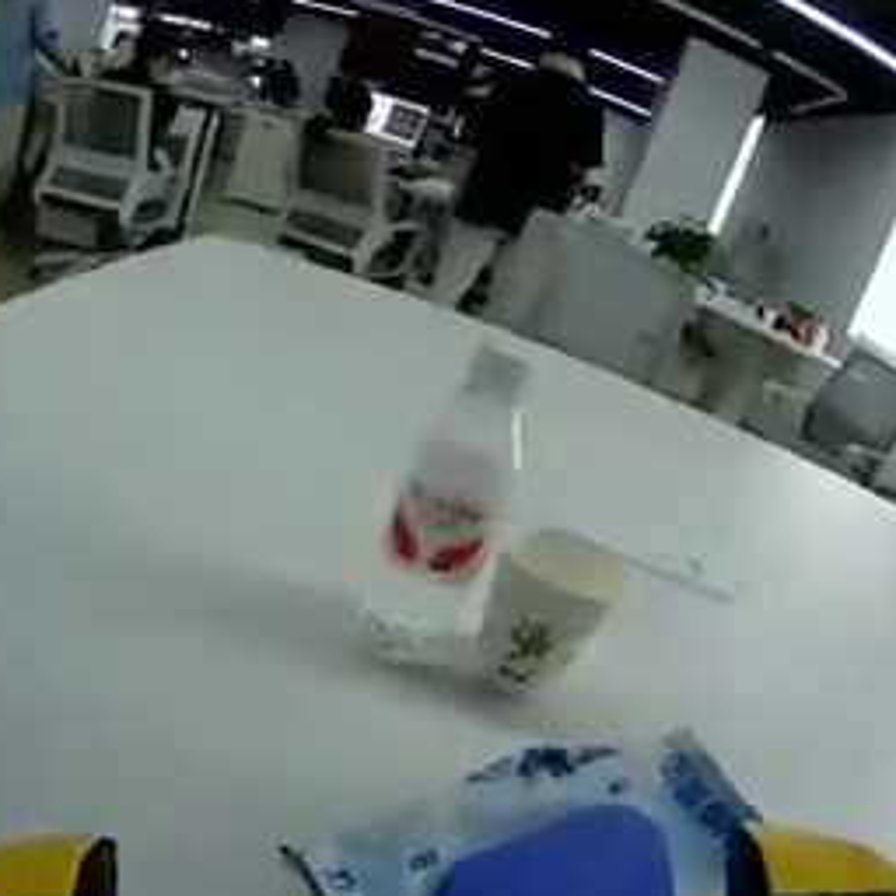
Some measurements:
Q: Considering the gripper fingers open to 2.8 cm, is the cup too wide to fit between them? Return a boolean.
A: True
Q: the move from the bottle located at [442, 533] to the cup located at [558, 579] in camera left/right, up/down, forward/back? Give it in centimetres.
A: right: 6.4, down: 2.6, forward: 4.2
Q: Estimate the width of the bottle: is it below 2 cm? Return a boolean.
A: False
